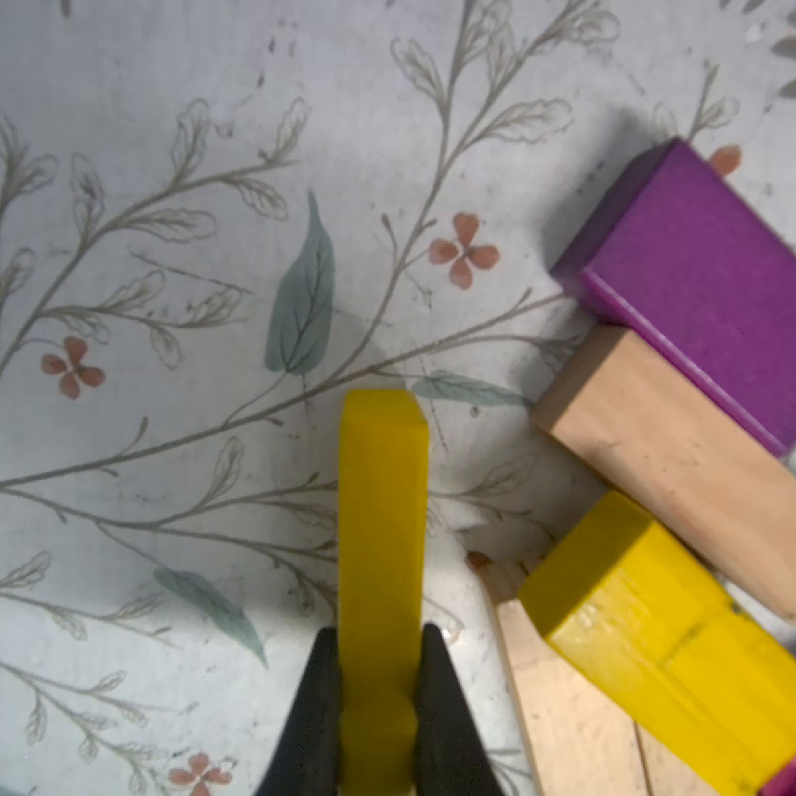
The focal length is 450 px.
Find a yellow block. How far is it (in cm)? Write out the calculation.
Location: (627, 606)
Opposite edges: (561, 542), (788, 760)
Span in pixels = sqrt((788 - 561)**2 + (760 - 542)**2) = 315 px
Actual span ~ 6.0 cm
Depth = focal length * actual span / span in pixels = 450 * 6.0 / 315 = 8.6 cm
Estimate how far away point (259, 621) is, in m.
0.108
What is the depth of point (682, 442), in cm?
9.1
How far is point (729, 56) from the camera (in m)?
0.090
